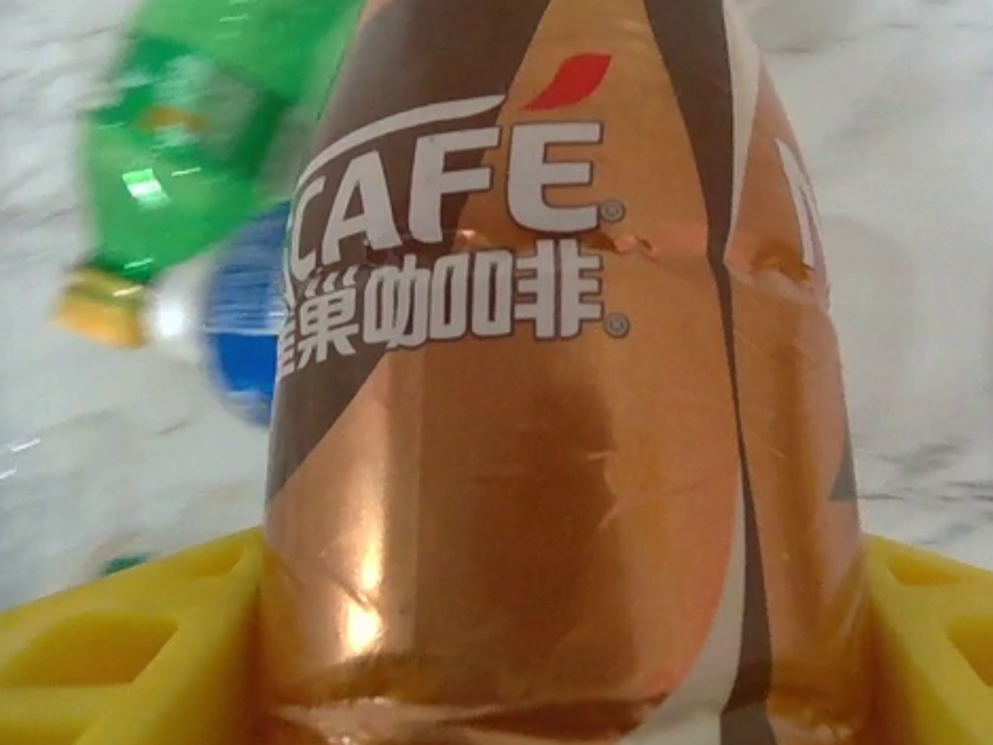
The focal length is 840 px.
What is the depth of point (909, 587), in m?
0.076
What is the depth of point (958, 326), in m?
0.184
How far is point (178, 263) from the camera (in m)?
0.273
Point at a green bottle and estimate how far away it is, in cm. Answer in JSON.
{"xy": [233, 41], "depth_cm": 26.3}
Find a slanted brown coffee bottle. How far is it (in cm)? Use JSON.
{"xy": [564, 517], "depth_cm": 6.3}
